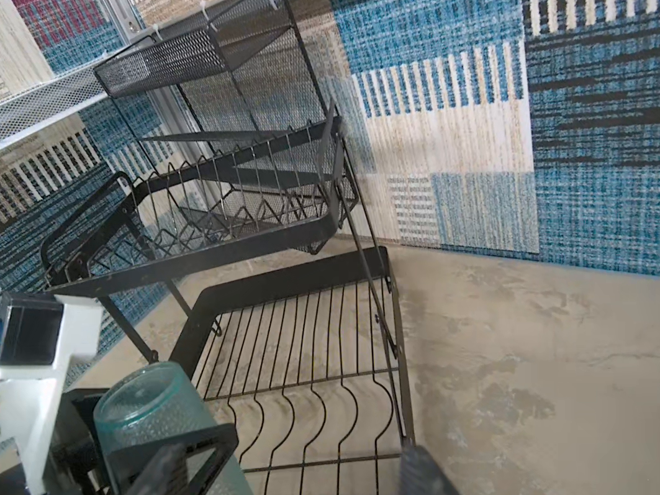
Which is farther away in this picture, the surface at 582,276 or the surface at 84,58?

surface at 84,58

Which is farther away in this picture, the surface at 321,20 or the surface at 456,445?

surface at 321,20

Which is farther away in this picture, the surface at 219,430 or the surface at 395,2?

surface at 395,2

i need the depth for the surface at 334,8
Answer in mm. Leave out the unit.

522

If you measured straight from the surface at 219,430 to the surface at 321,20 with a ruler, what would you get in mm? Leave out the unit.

479

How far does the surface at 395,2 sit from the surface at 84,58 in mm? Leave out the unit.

560

